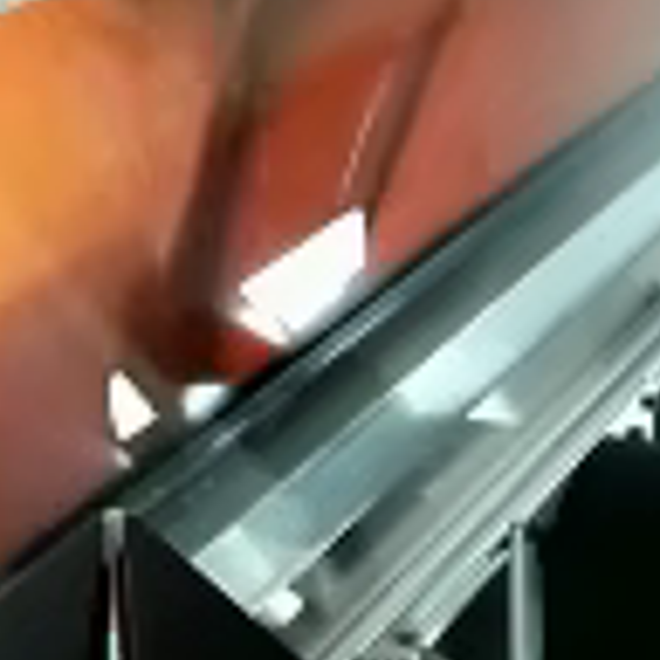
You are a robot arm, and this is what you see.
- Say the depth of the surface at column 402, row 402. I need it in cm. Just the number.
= 65.0
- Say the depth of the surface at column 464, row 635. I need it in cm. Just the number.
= 73.5
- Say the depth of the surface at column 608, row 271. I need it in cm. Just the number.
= 80.1
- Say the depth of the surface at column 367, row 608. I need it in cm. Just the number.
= 66.3
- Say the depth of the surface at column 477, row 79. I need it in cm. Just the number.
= 67.6
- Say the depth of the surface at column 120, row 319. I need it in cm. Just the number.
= 50.2
